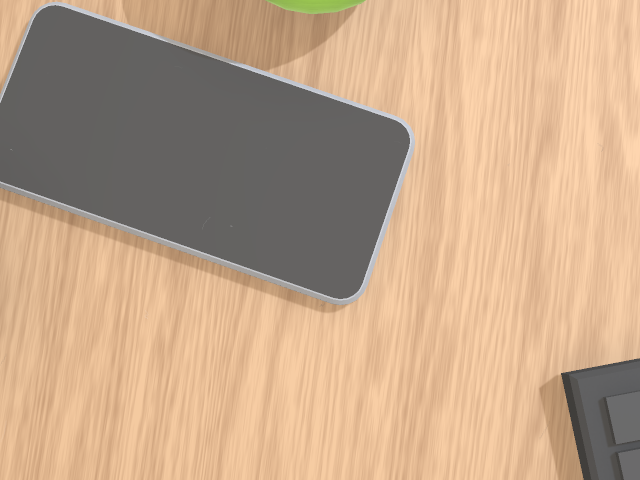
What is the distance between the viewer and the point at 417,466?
1.011ft

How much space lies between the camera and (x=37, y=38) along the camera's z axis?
12.43 inches

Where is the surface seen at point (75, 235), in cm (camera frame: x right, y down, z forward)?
(-9.1, -0.2, 31.6)

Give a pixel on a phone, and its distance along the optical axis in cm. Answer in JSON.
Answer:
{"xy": [200, 152], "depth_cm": 31.1}

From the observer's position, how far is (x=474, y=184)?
1.046ft

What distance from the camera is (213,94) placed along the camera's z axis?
31.4 centimetres

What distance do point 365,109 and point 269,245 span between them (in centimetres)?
6.1

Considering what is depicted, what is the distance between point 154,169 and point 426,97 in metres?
0.105

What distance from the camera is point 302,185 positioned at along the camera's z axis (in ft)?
1.018

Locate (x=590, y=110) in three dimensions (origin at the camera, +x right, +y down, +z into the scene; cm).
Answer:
(10.2, -4.9, 32.2)

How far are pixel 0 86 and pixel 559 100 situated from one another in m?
0.211

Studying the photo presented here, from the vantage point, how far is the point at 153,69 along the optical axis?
315 mm

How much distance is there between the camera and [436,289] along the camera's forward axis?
0.315 meters

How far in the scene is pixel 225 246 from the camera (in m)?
0.308

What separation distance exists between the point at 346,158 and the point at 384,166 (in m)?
0.014
